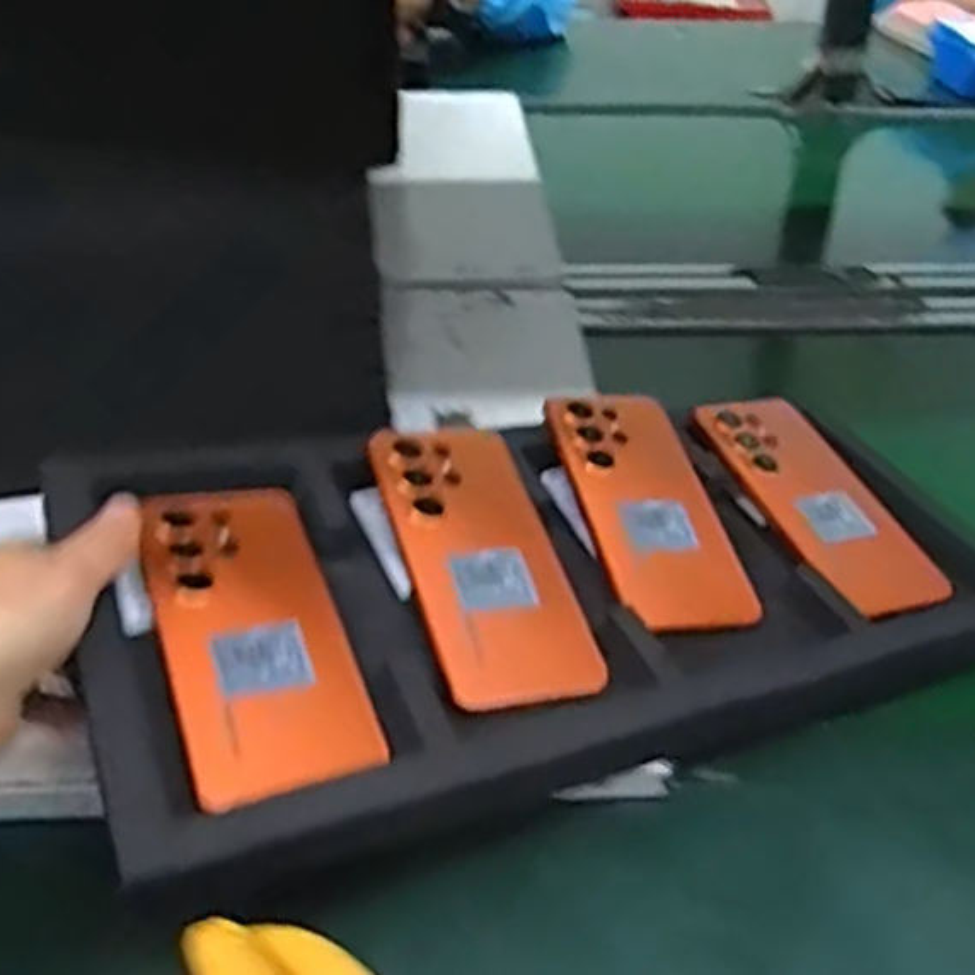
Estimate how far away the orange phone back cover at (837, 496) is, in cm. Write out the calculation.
Edges: (727, 402), (911, 610)
Real size across the line of sight ≈ 16.0 cm
Size in the image = √((911 − 727)² + (610 − 402)²) = 278 px
Focal length ≈ 1080 px
Depth = focal length × real size / size in the image = 1080 × 16.0 / 278 = 62.2 cm
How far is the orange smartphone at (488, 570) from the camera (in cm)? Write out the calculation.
Edges: (436, 430), (536, 704)
Real size across the line of sight ≈ 14.3 cm
Size in the image = √((536 − 436)² + (704 − 430)²) = 292 px
Depth = focal length × real size / size in the image = 1080 × 14.3 / 292 = 52.9 cm
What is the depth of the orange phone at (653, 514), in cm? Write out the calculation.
Edges: (591, 396), (704, 629)
Real size across the line of sight ≈ 14.1 cm
Size in the image = √((704 − 591)² + (629 − 396)²) = 259 px
Depth = focal length × real size / size in the image = 1080 × 14.1 / 259 = 58.8 cm
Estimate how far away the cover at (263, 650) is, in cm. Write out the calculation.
Edges: (207, 493), (295, 791)
Real size across the line of sight ≈ 13.4 cm
Size in the image = √((295 − 207)² + (791 − 493)²) = 311 px
Depth = focal length × real size / size in the image = 1080 × 13.4 / 311 = 46.5 cm
